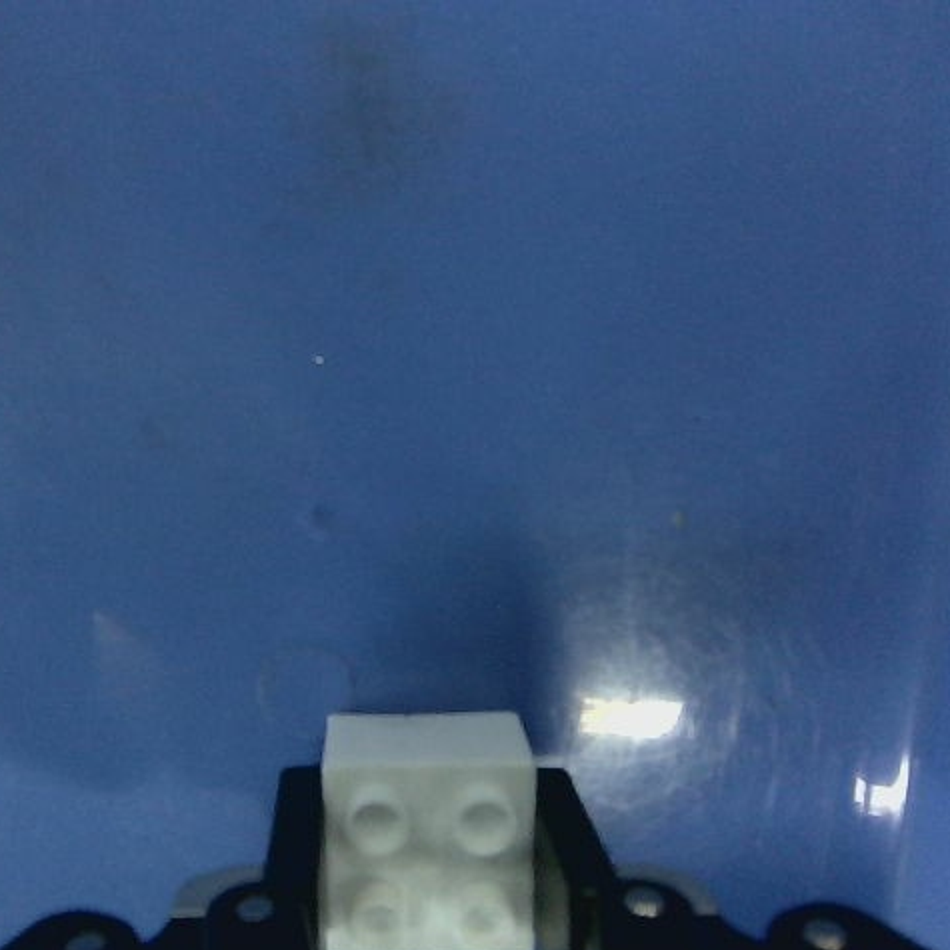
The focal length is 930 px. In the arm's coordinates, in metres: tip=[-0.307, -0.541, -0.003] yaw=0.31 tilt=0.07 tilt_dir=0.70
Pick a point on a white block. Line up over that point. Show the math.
White block: at (429, 791)
Going straight down, the gripper lands at: (433, 816)
Gap right in the picture: about -0.002 m
Gap up in the picture: about 0.012 m
Picture right, in the arm's axes = (cos(yaw), sin(yaw)) = (cos(0.31), sin(0.31)) = (0.952, 0.305)
Picture up, in the arm's axes = (-sin(yaw), cos(yaw)) = (-0.305, 0.952)
Move = gap right * picture right + gap up * picture up = -0.002 * (0.952, 0.305) + 0.012 * (-0.305, 0.952) = (-0.006, 0.011) m
Target = tip + move = (-0.307, -0.541) + (-0.006, 0.011) = (-0.313, -0.530) m
Distance to move = sqrt((-0.006)^2 + 0.011^2) = 0.013 m
Lined up before the move (within 0.02 m)? 0.013 < 0.02, so yes
